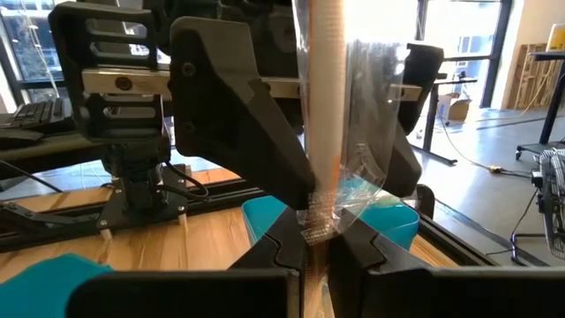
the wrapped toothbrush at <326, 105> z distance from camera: 75mm.
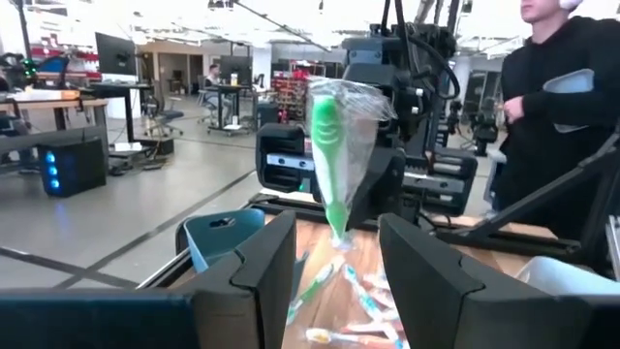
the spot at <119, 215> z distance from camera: 2737mm.
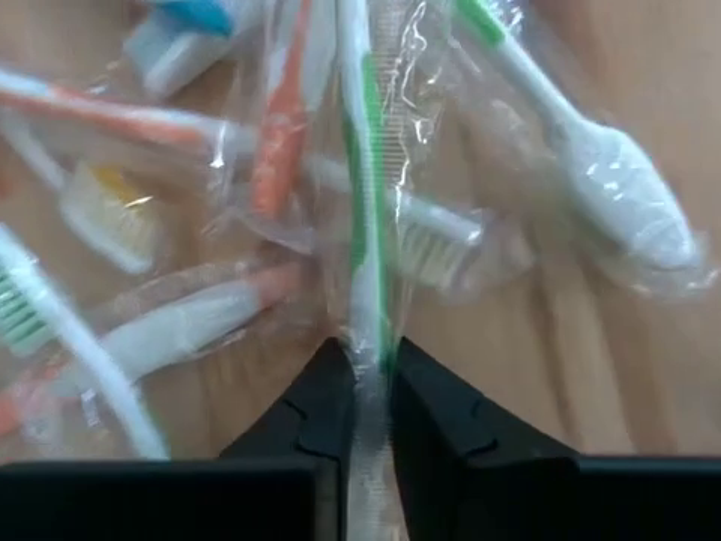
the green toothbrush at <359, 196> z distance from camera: 99mm.
